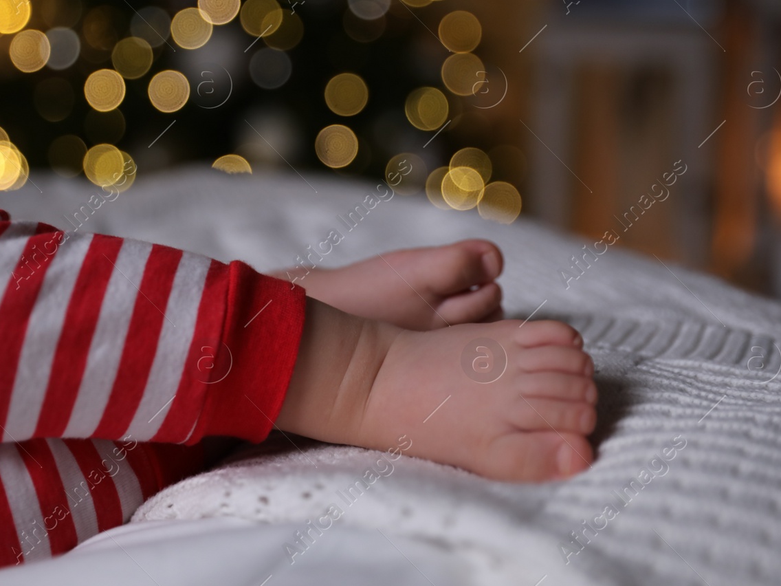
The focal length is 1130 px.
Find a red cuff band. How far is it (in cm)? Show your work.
Location: (253, 356)
Edges: (234, 435), (271, 276)
Apparent size = sqrt((271 - 234)^2 + (435 - 276)^2) = 163 px
Actual size ≈ 5.5 cm
Depth = focal length * actual size / apparent size = 1130 * 5.5 / 163 = 38.1 cm
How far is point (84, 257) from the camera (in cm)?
37.4
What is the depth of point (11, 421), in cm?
36.3
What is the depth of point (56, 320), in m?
0.362
